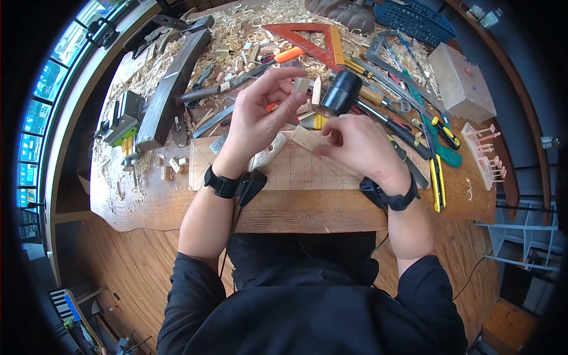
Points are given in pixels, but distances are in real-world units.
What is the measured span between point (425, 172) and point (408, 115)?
0.142 m

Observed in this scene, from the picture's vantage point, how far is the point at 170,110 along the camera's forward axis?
25.9 cm

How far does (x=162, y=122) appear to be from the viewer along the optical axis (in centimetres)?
24.1

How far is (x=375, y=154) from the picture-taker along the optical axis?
0.762ft

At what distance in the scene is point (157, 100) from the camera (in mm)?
250

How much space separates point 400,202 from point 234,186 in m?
0.263

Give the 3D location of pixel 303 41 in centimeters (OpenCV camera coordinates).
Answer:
(2.0, -34.8, 32.0)

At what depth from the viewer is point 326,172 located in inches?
13.31

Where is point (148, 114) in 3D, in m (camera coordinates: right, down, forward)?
(-0.285, -0.145, 0.241)

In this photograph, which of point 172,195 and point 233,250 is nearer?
point 172,195

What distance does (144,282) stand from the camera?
46.45 inches

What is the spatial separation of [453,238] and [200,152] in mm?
1916

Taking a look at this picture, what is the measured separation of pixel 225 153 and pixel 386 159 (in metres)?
0.228

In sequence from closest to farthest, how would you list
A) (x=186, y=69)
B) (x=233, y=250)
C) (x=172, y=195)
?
(x=186, y=69), (x=172, y=195), (x=233, y=250)

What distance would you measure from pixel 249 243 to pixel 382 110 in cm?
52.8

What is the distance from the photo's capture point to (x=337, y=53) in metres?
0.312

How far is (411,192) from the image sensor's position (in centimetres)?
23.9

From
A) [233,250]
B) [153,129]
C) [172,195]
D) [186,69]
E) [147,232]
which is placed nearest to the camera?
[153,129]

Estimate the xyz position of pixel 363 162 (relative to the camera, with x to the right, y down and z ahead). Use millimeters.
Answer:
(97, -39, 243)

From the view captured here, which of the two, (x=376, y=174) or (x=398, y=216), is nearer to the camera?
(x=376, y=174)

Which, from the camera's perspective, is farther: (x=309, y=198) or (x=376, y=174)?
(x=309, y=198)

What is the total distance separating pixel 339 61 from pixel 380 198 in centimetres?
29.8

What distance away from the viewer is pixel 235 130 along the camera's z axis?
216 mm
